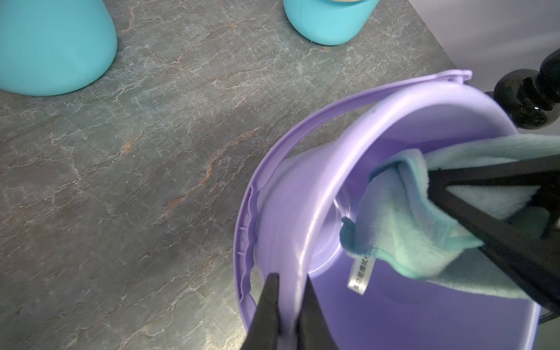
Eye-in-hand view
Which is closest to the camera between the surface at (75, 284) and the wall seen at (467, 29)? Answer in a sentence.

From the camera's viewpoint, the closer of the surface at (75, 284) and the wall seen at (467, 29) is the surface at (75, 284).

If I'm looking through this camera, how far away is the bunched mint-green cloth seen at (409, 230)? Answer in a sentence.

The distance between the lens and the bunched mint-green cloth seen at (409, 230) is 109mm.

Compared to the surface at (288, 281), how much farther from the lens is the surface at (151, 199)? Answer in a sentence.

The difference in camera distance, the surface at (151, 199) minus the surface at (288, 281), is 189mm.

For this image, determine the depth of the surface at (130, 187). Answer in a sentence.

The distance between the camera and the surface at (130, 187) comes out to 259mm.

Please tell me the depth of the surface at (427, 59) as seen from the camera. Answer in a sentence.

The surface at (427, 59) has a depth from the camera of 452mm.

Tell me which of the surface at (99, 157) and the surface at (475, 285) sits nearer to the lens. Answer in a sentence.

Between the surface at (99, 157) and the surface at (475, 285), the lens is nearest to the surface at (475, 285).

